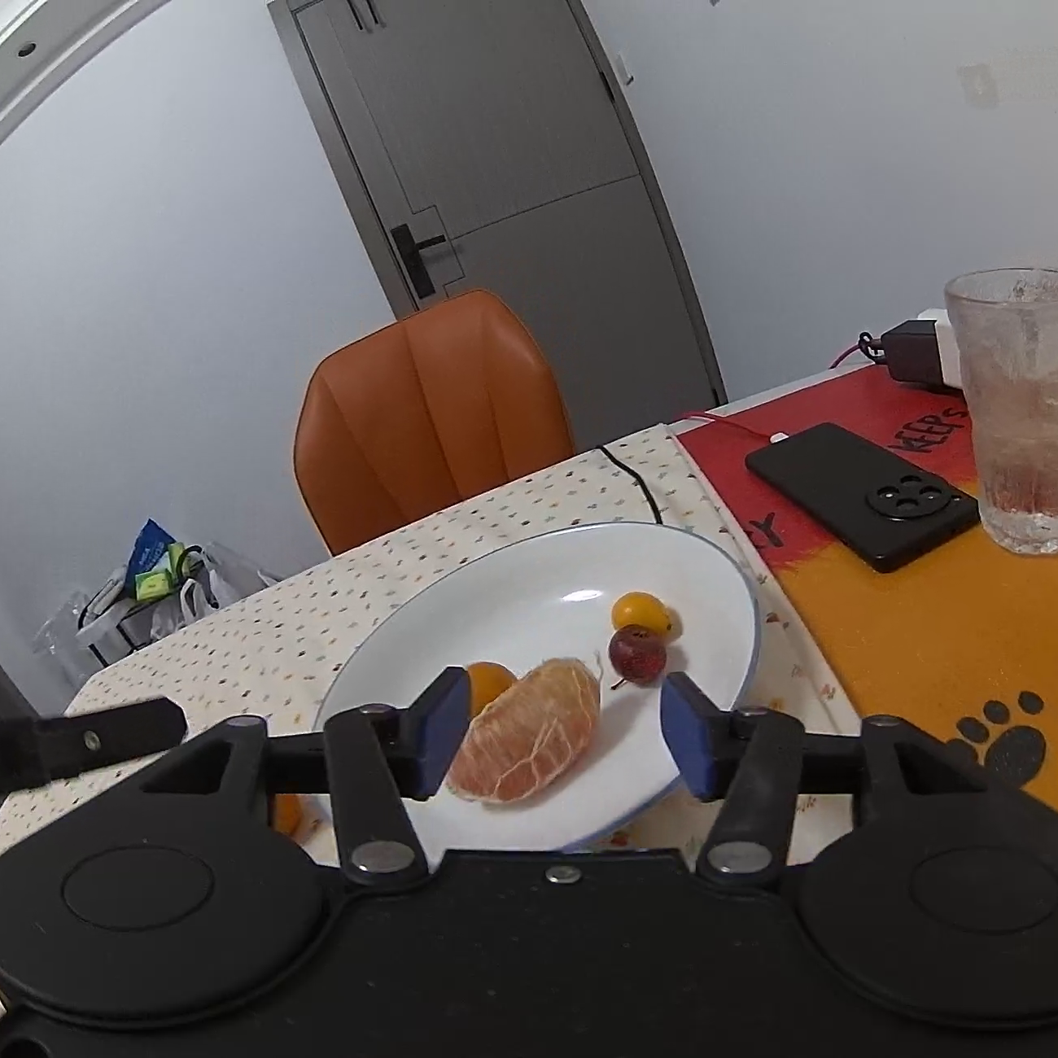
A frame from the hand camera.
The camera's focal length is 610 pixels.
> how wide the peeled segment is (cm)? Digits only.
4.1
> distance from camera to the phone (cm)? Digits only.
31.7
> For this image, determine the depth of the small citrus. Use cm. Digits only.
27.7
